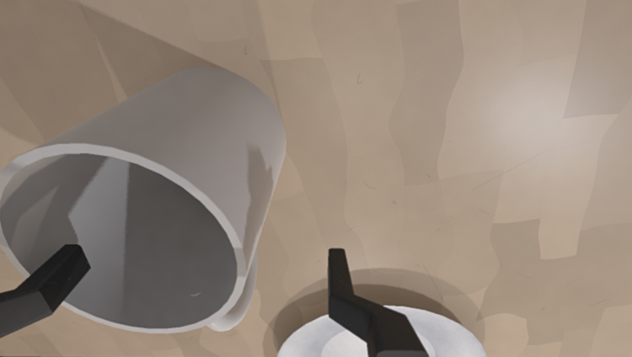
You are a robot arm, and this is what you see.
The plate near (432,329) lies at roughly 26.1 centimeters from the camera.
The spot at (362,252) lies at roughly 23.9 centimeters from the camera.
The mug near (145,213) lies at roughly 17.7 centimeters from the camera.
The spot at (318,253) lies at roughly 24.2 centimeters from the camera.
